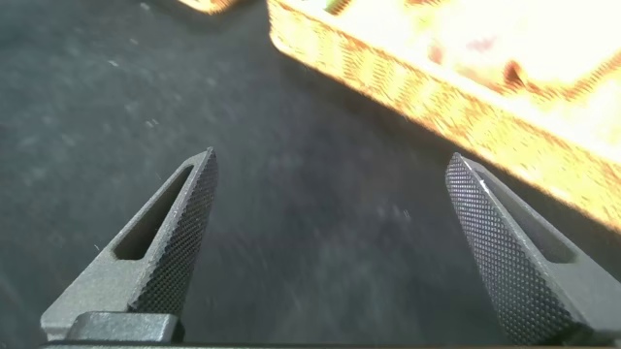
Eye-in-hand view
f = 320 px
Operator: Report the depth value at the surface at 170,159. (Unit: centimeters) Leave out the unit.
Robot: 29.0
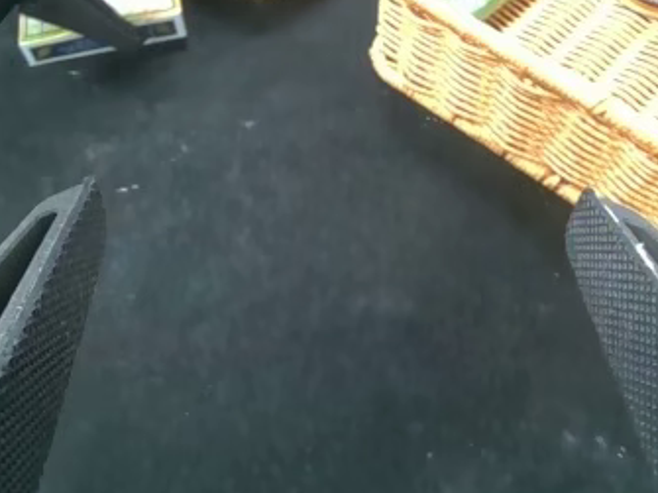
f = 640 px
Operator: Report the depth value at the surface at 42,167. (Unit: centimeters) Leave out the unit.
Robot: 33.5
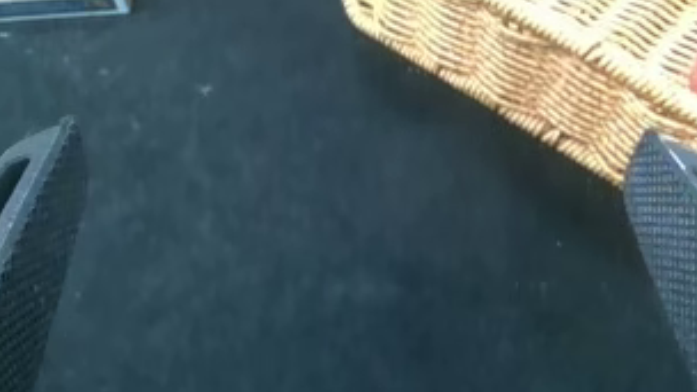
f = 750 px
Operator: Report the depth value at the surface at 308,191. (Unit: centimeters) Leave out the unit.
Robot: 32.1
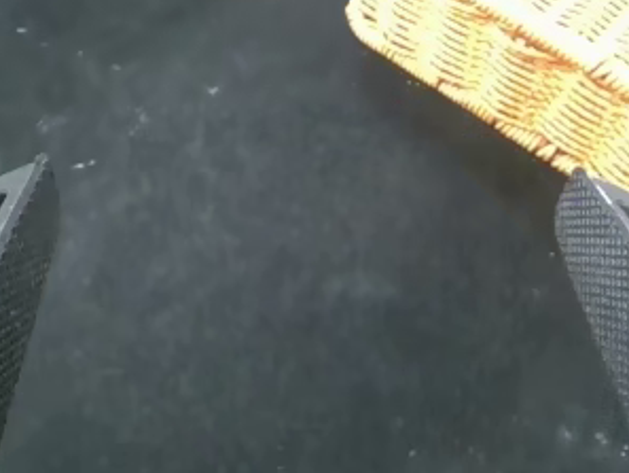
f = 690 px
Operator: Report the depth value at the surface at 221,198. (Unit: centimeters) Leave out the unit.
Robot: 30.9
